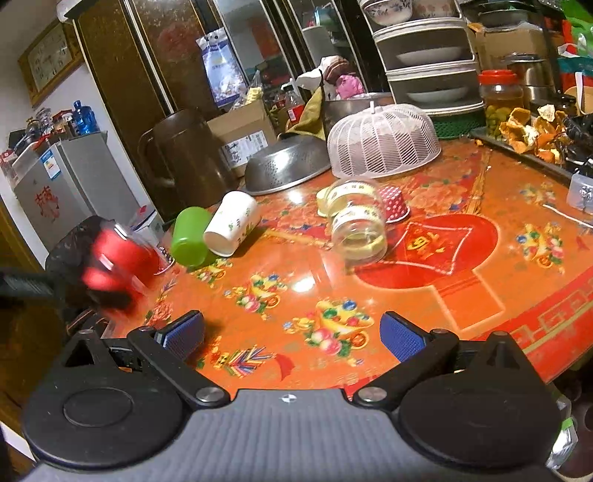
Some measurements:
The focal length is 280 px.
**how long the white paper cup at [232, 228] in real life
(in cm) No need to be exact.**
10 centimeters

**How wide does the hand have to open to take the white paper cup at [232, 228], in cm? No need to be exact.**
6 centimeters

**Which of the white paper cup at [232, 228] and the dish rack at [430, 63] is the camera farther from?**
The dish rack

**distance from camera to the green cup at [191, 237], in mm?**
381 millimeters

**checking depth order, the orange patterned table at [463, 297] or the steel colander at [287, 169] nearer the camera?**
The orange patterned table

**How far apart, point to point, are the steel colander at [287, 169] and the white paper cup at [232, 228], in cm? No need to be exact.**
24 centimeters

